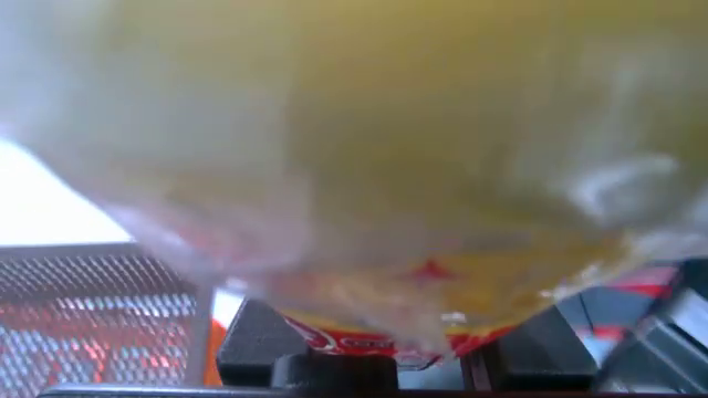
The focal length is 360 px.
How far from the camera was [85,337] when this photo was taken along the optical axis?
14.91 inches

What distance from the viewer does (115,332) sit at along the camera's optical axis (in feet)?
1.255

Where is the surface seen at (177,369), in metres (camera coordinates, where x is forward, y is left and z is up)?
(0.363, 0.176, -0.165)

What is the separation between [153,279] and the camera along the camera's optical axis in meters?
0.389

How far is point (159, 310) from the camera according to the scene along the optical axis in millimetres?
389

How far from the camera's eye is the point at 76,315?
0.386 meters

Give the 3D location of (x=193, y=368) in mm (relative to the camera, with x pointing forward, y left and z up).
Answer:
(347, 153, -157)

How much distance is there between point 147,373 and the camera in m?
0.363

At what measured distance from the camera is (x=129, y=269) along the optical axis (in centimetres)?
37.6

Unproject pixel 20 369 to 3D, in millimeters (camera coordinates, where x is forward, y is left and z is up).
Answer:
(365, 333, -165)

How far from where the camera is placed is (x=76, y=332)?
1.247 feet

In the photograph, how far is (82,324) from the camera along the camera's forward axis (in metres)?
0.383
